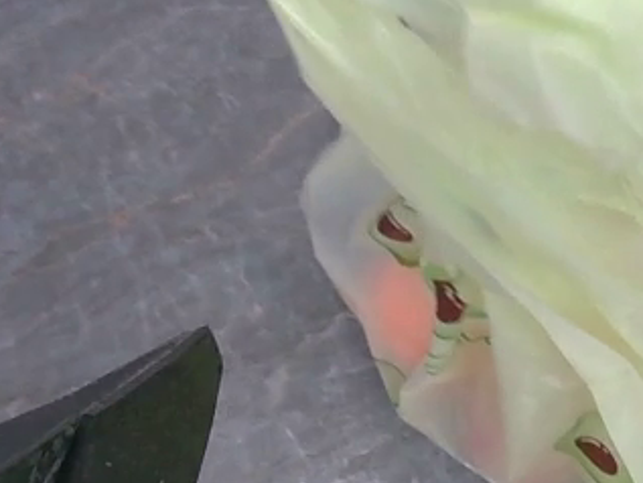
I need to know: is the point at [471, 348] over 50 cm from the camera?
no
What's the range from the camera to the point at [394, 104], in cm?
18.9 cm
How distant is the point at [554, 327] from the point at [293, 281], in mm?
263 mm
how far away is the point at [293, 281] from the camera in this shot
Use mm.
486 mm
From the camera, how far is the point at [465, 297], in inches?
11.6 in
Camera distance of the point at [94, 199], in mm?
520 mm
